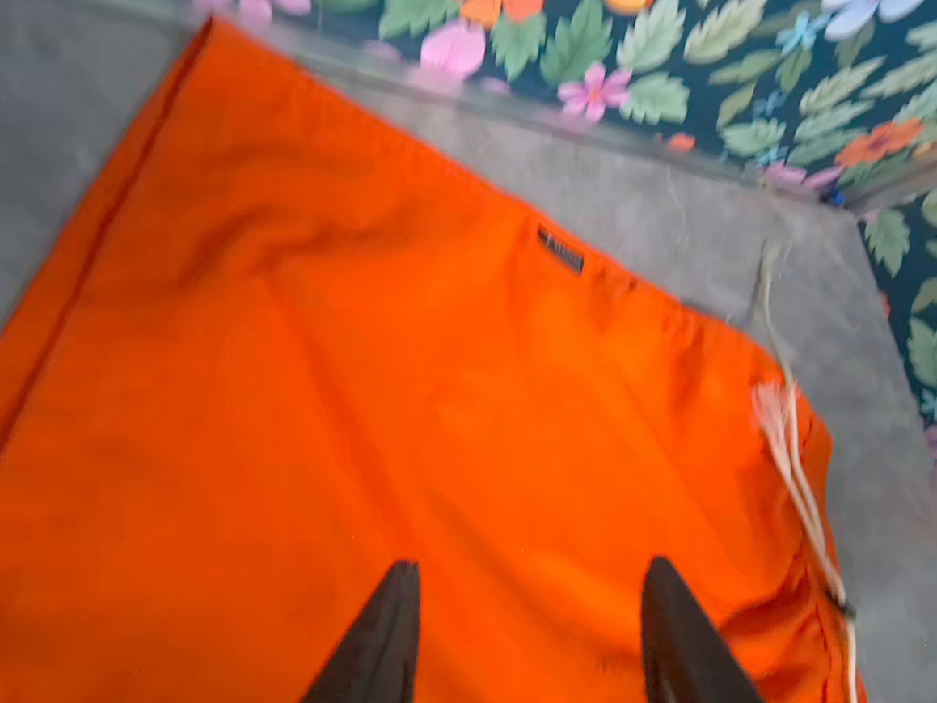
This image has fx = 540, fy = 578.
Prompt: Is a rightward move of the orange shorts at column 320, row 367 required to bring it in line with the stationary gripper? (Y/N)
Response: Y

Prompt: For the small dark label, the stationary target, which direction must the orange shorts at column 320, row 367 be moved horizontally in the image?
Response: right

Prompt: Which direction on screen, down or up, brings the orange shorts at column 320, row 367 to the small dark label?
Response: up

